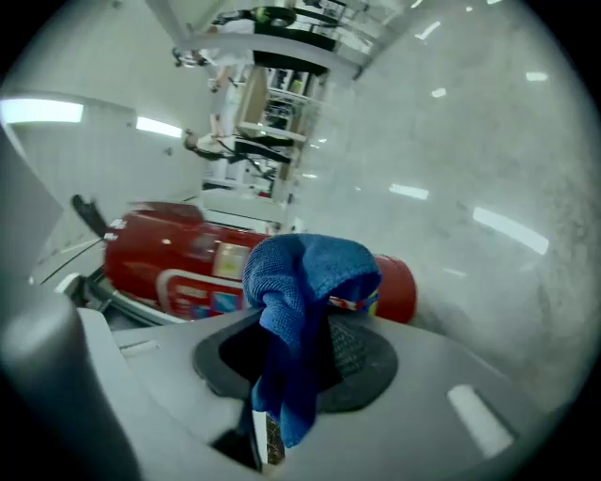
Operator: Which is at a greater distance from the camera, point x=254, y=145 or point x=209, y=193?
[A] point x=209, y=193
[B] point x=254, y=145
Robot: A
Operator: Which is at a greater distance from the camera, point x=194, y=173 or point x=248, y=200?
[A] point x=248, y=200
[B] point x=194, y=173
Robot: B
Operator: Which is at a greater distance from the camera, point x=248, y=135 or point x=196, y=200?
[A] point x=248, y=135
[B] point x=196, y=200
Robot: B
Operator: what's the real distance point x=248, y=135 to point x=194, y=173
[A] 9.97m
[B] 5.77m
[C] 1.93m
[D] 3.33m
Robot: D
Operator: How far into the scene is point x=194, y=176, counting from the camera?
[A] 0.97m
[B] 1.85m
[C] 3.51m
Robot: C
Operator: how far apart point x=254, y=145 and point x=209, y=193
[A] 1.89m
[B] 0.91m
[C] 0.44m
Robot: A
